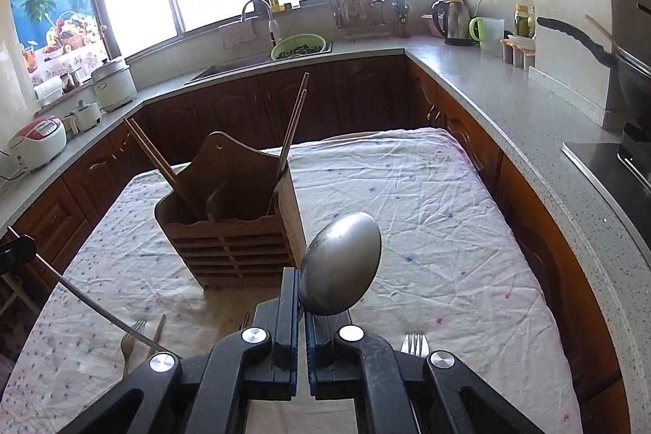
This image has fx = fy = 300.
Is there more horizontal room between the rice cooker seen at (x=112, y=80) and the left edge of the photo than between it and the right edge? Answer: No
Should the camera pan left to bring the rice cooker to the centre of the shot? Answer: Yes
